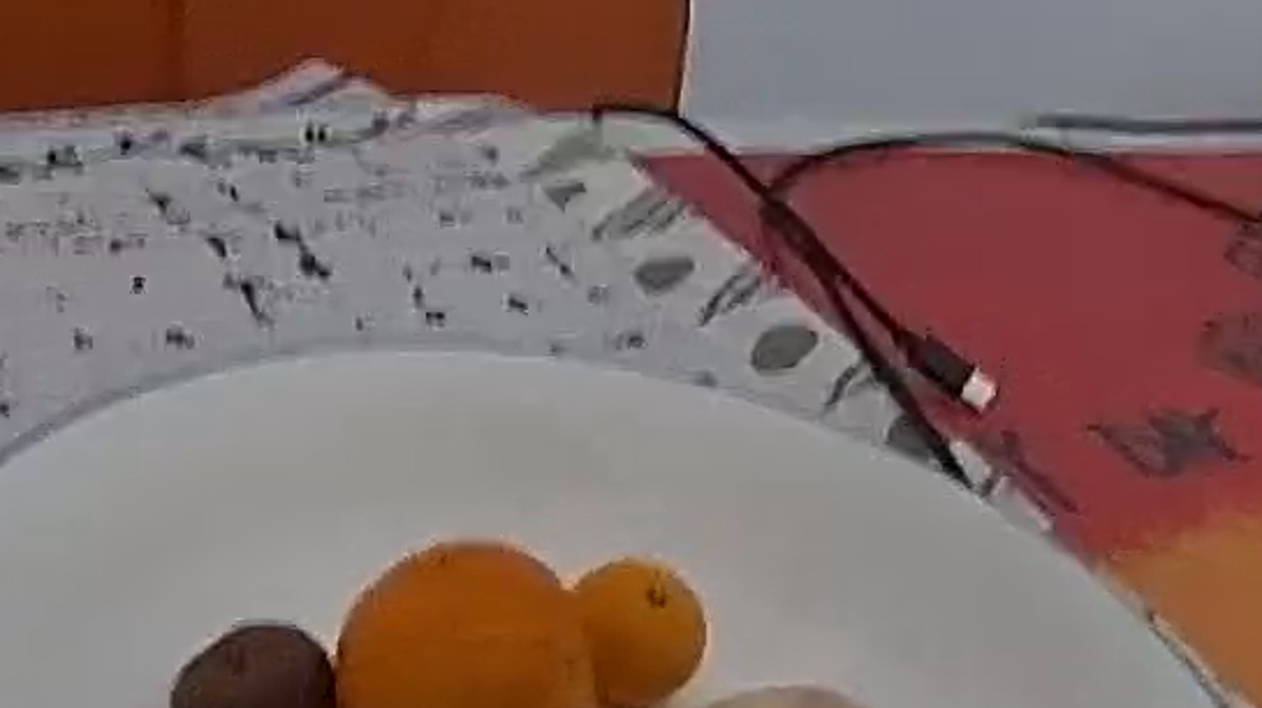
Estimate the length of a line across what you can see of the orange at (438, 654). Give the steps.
Actual size ~ 3.7 cm
Endpoints: (342, 636), (594, 684)
Size in the image = sqrt((594 - 342)**2 + (684 - 636)**2) = 257 px
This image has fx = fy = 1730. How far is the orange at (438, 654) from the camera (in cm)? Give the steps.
Depth = focal length * actual size / size in the image = 1730 * 3.7 / 257 = 24.9 cm
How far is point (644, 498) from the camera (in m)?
0.309
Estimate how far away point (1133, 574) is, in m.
0.374
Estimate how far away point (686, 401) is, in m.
0.315
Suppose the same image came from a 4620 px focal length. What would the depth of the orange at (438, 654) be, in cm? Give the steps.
Depth = focal length * actual size / size in the image = 4620 * 3.7 / 257 = 66.5 cm
